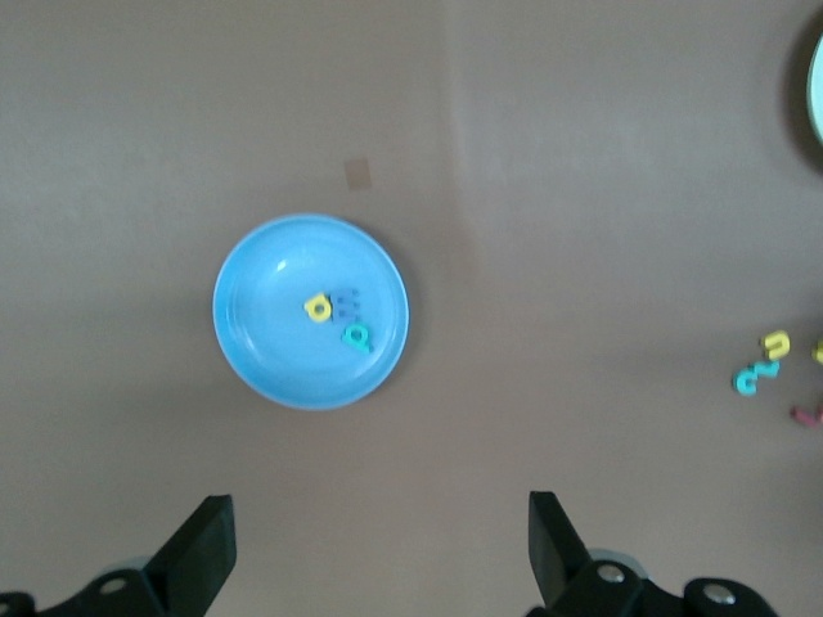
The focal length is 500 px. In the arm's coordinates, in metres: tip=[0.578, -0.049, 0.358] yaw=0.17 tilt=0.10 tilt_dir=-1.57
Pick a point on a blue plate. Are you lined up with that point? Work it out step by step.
Blue plate: pixel (310, 295)
Spot straight below the gripper: (411, 308)
Error right in the image ≈ -0.104 m
Error up in the image ≈ 0.017 m
Image right, in the arm's axes = (cos(yaw), sin(yaw)) = (cos(0.17), sin(0.17)) = (0.986, 0.169)
Image up, in the arm's axes = (-sin(yaw), cos(yaw)) = (-0.169, 0.986)
Move = error right × image right + error up × image up = -0.104 × (0.986, 0.169) + 0.017 × (-0.169, 0.986) = (-0.105, -0.001) m
Goal = tip + move = (0.578, -0.049) + (-0.105, -0.001) = (0.473, -0.050) m
Distance to move = √((-0.105)² + (-0.001)²) = 0.105 m
Lined up (within 0.02 m)? 0.105 ≥ 0.02, so no
